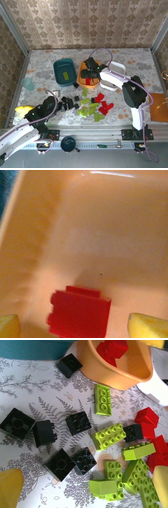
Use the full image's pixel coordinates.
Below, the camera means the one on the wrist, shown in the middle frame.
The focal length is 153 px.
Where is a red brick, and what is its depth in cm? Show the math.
Position in the image: (79, 320)
Endpoints: (47, 318), (107, 327)
Size in pixels = √((107 − 47)² + (327 − 318)²) = 61 px
Physical size ≈ 4.4 cm
Distance from the camera = focal length × physical size ÷ size in pixels = 153 × 4.4 ÷ 61 = 11.0 cm
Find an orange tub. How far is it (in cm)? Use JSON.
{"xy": [62, 229], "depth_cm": 17.1}
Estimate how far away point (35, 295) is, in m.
0.170
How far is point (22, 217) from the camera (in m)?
0.128
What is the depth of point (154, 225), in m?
0.150
